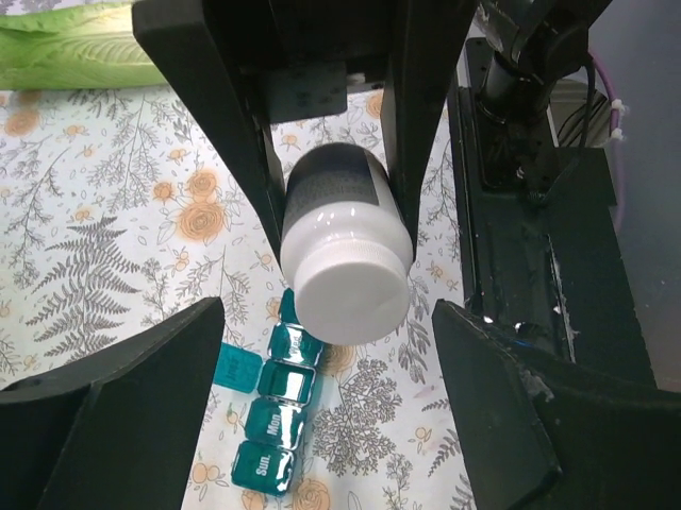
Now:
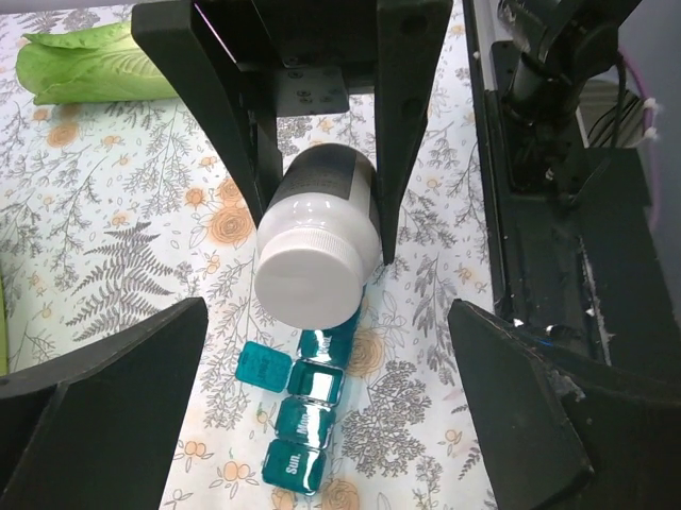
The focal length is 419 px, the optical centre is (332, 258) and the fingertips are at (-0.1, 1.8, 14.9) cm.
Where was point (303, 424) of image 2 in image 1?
[274, 425]
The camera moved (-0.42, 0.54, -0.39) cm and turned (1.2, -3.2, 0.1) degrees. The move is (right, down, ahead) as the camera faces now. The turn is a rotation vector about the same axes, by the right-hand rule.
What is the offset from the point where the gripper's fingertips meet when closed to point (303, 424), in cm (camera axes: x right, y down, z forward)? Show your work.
Same point in image 1: (274, 425)
Lens distortion: small
With the camera's turn undone = (274, 425) rotated by (-1.2, 3.2, -0.1) degrees = (298, 434)
Parallax in y = 434 - 424 = 10 px
Pixels from centre = 434 - 258 = 176 px
Depth = (focal length * move down - pixels from centre * move ahead) / parallax = (419 * 0.54 - 176 * (-0.39)) / 10 = (226.26 - (-68.64)) / 10 = 294.9 / 10 = 29.5 cm
Right of the camera = (x - centre x) * depth / focal length = (303 - 332) * 29.5 / 419 = -2.0 cm
Down from the camera = (y - centre y) * depth / focal length = (424 - 258) * 29.5 / 419 = 11.7 cm
From the fingertips = (right, down, depth) - fingertips = (-2.0, 11.7, 29.5) - (-0.1, 1.8, 14.9) = (-1.9, 9.9, 14.6) cm
If I closed now, would that point be between the fingertips? no
